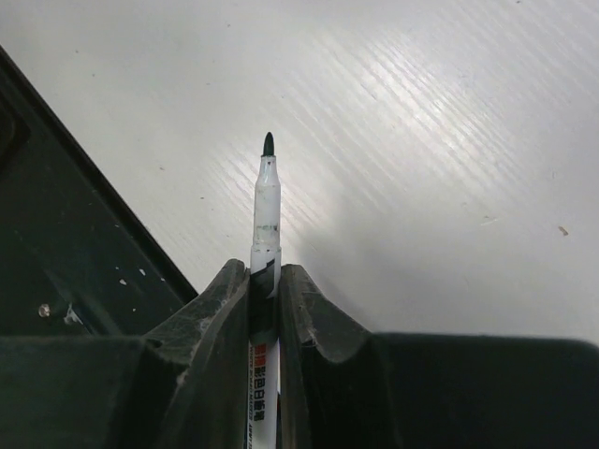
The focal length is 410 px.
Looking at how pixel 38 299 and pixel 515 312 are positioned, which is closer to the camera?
pixel 515 312

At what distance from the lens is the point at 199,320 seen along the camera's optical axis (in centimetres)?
8.9

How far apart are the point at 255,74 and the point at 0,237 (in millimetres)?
194

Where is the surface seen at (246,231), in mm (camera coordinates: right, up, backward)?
(-27, -3, -201)

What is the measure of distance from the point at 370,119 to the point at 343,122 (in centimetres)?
1.2

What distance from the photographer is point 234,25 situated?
0.196m

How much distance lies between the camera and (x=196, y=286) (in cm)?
21.0

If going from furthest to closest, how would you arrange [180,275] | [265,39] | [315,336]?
1. [180,275]
2. [265,39]
3. [315,336]

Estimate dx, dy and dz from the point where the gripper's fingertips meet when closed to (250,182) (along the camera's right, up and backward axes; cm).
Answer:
(-1.2, 3.8, -5.0)

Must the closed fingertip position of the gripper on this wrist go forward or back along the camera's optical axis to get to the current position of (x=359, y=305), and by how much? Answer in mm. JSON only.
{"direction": "forward", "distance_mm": 39}

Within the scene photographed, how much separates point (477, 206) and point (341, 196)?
0.057m

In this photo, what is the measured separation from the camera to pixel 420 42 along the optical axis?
17.4cm

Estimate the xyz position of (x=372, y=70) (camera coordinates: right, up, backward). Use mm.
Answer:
(32, 68, -180)

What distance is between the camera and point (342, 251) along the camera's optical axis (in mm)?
189

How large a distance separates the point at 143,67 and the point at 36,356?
0.214 m

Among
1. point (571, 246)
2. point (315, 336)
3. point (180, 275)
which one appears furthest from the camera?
point (180, 275)

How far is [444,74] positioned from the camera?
0.172 metres

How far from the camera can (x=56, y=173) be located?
228 millimetres

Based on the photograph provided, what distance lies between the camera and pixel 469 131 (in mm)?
171

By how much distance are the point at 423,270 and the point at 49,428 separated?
0.551 ft

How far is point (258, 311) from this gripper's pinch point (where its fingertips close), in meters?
0.026

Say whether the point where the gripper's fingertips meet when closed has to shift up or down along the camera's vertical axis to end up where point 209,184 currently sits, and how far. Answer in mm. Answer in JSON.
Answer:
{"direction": "up", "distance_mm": 38}

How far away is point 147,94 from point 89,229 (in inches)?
3.28

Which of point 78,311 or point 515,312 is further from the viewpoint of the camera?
point 78,311

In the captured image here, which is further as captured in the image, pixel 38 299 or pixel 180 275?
pixel 38 299

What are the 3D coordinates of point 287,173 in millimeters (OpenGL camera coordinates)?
(-6, 24, -193)

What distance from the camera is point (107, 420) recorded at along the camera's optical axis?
0.029 meters
